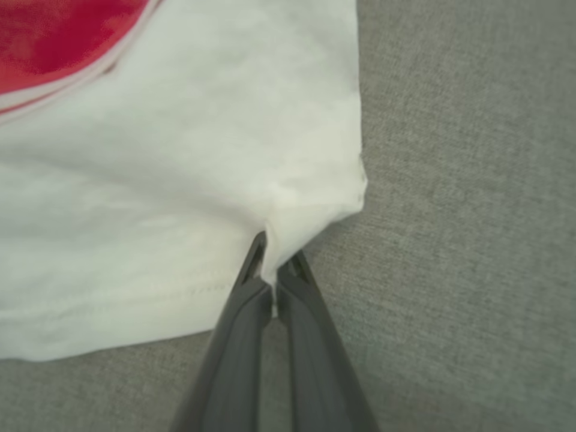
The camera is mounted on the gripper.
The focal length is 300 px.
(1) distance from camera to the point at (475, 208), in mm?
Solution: Approximately 101 millimeters.
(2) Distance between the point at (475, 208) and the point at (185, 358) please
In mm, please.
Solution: Just about 105 millimeters.
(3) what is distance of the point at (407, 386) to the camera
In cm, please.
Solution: It's about 9.1 centimeters away.
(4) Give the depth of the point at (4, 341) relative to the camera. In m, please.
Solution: 0.083 meters from the camera.
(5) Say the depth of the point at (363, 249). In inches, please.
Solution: Approximately 3.8 inches.
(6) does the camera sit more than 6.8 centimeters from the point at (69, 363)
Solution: yes
